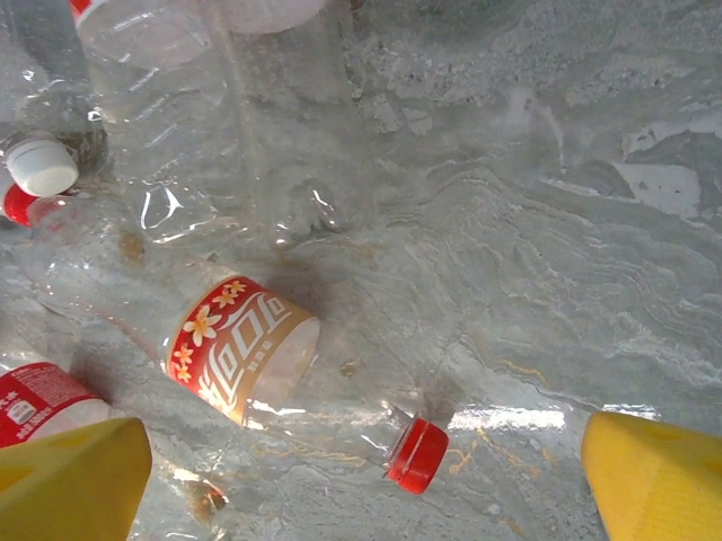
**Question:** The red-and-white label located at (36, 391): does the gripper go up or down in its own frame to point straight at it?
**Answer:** Down.

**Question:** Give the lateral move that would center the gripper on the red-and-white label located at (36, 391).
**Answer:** Left by 195 millimetres.

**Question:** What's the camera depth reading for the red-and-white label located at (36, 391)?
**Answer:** About 261 millimetres.

